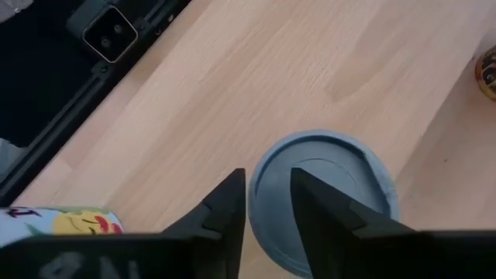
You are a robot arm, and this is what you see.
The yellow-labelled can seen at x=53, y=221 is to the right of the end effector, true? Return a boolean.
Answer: false
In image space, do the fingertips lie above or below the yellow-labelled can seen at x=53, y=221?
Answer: above
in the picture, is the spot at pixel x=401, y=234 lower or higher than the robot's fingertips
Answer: lower
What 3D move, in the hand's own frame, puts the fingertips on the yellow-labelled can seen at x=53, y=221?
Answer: 11.4 cm to the left / 3.2 cm down / 1.3 cm forward
